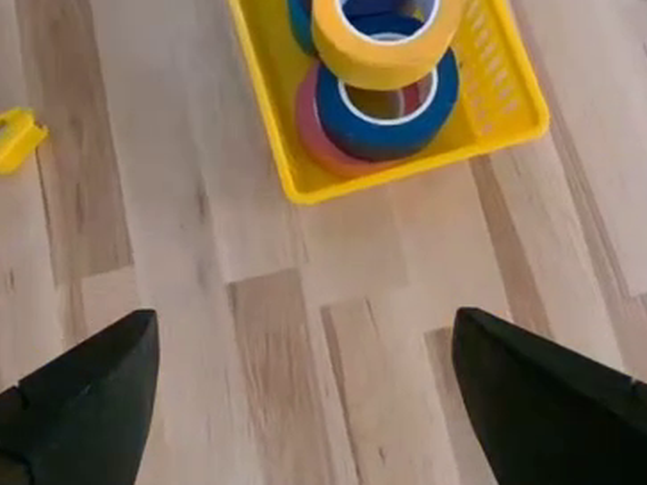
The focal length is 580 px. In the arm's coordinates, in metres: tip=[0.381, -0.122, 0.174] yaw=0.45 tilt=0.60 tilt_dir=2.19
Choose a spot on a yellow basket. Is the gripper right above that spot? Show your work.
Yellow basket: pixel (428, 161)
Spot straight below the gripper: (321, 353)
Offset right in the picture ≈ 0.045 m
Offset up in the picture ≈ 0.075 m
Picture right, in the arm's axes = (cos(yaw), sin(yaw)) = (cos(0.45), sin(0.45)) = (0.900, 0.435)
Picture up, in the arm's axes = (-sin(yaw), cos(yaw)) = (-0.435, 0.900)
Move = offset right · picture right + offset up · picture up = 0.045 · (0.900, 0.435) + 0.075 · (-0.435, 0.900) = (0.008, 0.087) m
Goal = tip + move = (0.381, -0.122) + (0.008, 0.087) = (0.389, -0.035) m
Distance to move = √(0.008² + 0.087²) = 0.087 m
Lined up (within 0.02 m)? 0.087 ≥ 0.02, so no
